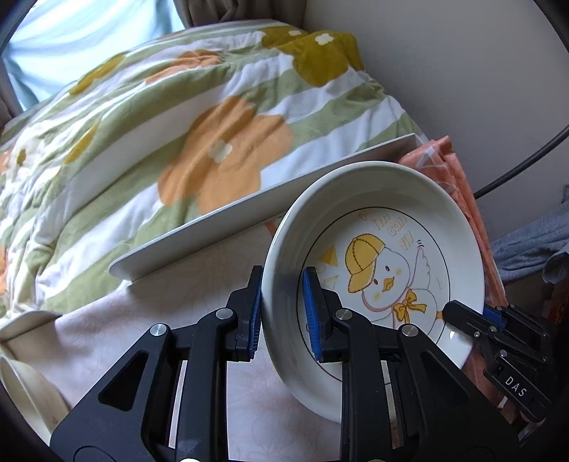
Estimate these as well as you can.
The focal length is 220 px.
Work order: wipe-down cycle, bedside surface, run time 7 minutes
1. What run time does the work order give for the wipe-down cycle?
7 minutes
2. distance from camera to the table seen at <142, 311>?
11.7 centimeters
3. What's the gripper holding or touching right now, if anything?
A white plate
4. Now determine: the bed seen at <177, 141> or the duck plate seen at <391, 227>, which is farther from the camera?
the bed
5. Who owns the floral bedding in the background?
Can't tell who owns it from the photo.
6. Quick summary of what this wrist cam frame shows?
A black gripper is at a white plate with a cartoon duck on it, on a pale surface beside a floral and striped bedspread.
